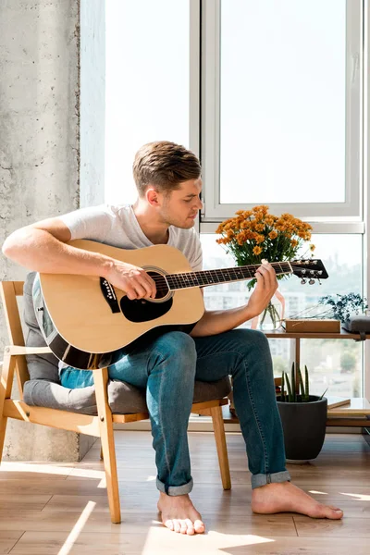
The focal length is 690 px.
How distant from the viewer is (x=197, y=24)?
345 cm

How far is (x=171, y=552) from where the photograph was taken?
1.83 metres

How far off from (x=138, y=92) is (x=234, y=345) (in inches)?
69.7

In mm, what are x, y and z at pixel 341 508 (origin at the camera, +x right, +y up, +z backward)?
(499, -734, -2195)

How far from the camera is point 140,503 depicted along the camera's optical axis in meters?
2.25

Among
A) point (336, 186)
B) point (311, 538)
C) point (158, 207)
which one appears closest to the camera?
point (311, 538)

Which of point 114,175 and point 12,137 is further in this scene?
point 114,175

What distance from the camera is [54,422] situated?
86.7 inches

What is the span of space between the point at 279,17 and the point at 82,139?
50.9 inches

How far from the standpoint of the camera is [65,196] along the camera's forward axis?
2.83m

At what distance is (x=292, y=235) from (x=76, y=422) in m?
1.22

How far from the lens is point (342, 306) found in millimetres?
3107

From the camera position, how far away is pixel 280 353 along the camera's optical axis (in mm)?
3422

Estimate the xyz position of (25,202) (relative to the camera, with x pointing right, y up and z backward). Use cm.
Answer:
(-66, 31, -284)

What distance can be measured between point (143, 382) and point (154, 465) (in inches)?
31.8

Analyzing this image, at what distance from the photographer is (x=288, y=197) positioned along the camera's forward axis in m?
3.46

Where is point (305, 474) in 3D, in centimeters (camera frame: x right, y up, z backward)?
(45, -74, -259)

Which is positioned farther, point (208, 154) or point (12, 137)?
point (208, 154)

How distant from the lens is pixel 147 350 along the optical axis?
2039mm

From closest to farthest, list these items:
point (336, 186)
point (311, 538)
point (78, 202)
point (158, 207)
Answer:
point (311, 538) → point (158, 207) → point (78, 202) → point (336, 186)

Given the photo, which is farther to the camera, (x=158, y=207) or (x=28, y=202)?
(x=28, y=202)

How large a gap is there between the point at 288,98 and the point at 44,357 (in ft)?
6.17

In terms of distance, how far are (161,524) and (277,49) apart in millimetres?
2405
